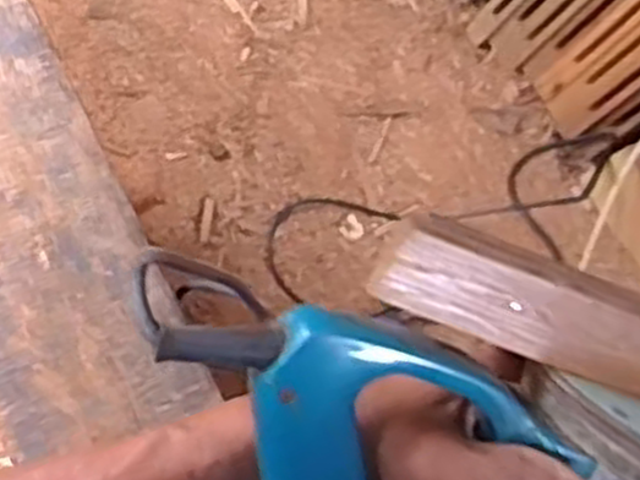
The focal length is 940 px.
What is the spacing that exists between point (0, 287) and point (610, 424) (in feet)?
1.762

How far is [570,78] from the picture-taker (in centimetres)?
151.0

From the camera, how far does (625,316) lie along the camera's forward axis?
16.54 inches

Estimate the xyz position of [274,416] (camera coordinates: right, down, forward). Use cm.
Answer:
(-2.0, 7.2, 37.9)

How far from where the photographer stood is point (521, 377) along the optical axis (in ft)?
1.454

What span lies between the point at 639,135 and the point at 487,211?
0.225 metres

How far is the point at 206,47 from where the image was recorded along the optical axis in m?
1.496

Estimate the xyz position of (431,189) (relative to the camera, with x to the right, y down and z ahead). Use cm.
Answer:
(15.7, -7.6, 149.7)

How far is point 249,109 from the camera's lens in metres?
1.476

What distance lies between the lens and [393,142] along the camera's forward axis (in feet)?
4.943

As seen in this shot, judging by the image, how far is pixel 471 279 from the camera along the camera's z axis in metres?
0.401

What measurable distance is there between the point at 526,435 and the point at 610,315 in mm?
61

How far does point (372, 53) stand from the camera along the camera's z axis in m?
1.556

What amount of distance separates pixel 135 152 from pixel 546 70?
638 millimetres

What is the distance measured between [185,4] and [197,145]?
0.244m

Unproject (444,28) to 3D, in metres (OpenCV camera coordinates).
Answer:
(0.186, -0.337, 1.593)

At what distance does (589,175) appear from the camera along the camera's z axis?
1505 millimetres

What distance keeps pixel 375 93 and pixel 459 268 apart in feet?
3.789
